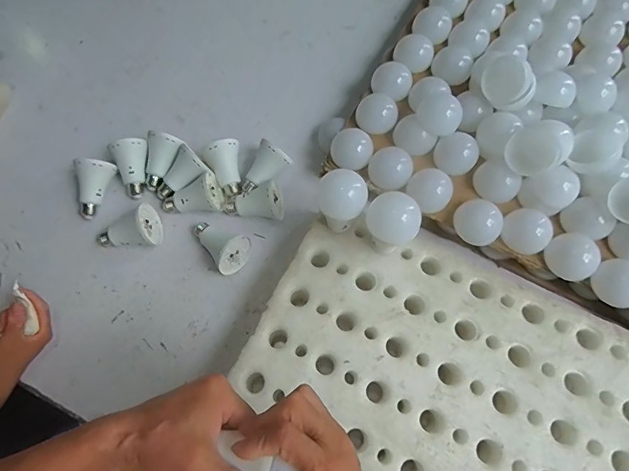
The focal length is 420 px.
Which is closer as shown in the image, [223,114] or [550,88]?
[550,88]

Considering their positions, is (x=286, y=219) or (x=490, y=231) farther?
(x=286, y=219)

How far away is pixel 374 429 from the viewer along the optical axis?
50.5cm

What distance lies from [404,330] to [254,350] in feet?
0.633

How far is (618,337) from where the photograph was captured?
55.9 centimetres

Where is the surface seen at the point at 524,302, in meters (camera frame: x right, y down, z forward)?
(0.274, 0.088, 0.572)

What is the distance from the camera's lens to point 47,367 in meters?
0.571

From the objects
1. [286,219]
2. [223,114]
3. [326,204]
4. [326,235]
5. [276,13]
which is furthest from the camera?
[276,13]

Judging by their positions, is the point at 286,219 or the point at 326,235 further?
the point at 286,219

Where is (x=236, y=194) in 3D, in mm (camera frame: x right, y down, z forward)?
(-124, -65, 664)

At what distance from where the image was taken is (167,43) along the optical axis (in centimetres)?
80.5

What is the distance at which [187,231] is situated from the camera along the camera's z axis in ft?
2.127

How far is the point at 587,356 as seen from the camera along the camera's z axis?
550 mm

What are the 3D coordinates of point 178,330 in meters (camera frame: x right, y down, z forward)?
(-0.199, 0.139, 0.605)

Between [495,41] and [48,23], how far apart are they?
83.2 cm

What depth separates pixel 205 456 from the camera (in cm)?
27.8

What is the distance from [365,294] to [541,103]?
1.311 ft

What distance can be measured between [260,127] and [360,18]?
31.4 centimetres

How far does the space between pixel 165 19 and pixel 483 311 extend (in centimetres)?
78.5

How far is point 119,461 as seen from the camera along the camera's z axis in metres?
0.289

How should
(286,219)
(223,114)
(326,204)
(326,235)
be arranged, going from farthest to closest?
1. (223,114)
2. (286,219)
3. (326,235)
4. (326,204)

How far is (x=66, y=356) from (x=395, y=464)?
18.32 inches

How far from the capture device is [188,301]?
24.39 inches
